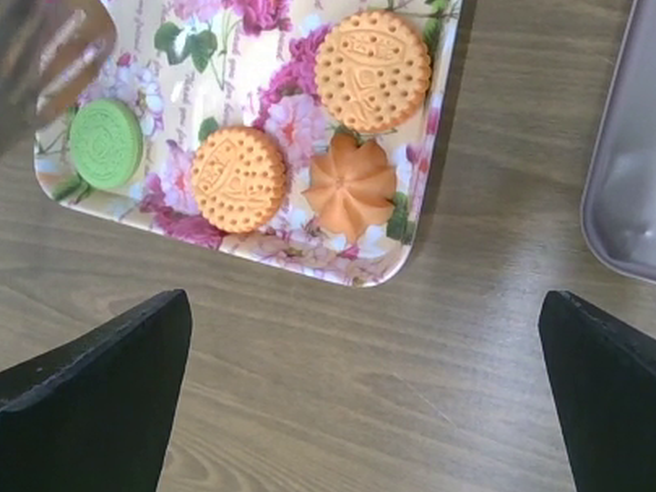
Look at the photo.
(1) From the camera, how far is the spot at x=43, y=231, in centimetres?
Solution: 36.2 cm
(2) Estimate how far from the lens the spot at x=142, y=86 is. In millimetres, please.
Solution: 318 mm
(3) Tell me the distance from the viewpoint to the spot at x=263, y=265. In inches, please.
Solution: 11.7 in
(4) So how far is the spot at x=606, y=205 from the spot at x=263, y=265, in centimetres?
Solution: 15.1 cm
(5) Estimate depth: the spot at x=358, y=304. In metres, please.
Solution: 0.278 m
